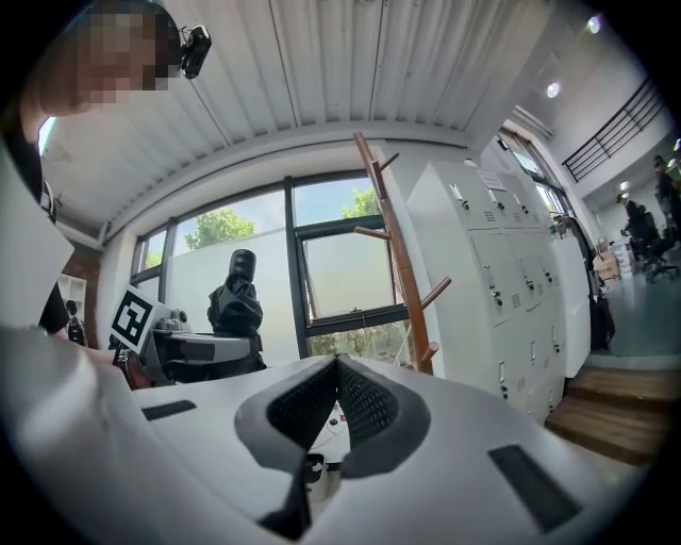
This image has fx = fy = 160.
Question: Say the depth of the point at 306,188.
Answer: It's roughly 1517 mm from the lens.

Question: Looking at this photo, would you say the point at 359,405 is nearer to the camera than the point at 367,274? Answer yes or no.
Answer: yes

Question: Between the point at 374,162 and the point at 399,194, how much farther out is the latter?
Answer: I'd say 835 mm.

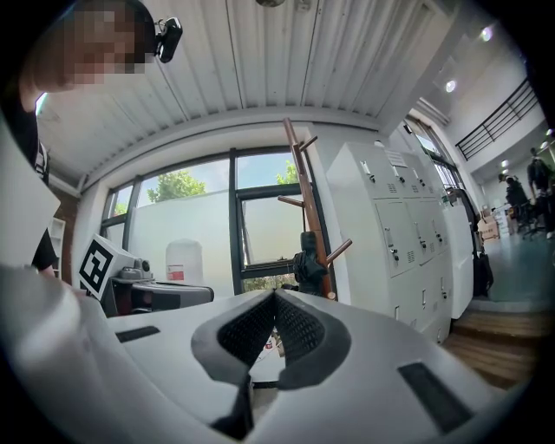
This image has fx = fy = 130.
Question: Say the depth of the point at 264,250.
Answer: It's roughly 1392 mm from the lens.

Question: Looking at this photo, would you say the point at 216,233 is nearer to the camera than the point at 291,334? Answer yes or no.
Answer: no

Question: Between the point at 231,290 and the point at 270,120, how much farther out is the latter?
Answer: I'd say 189 mm.

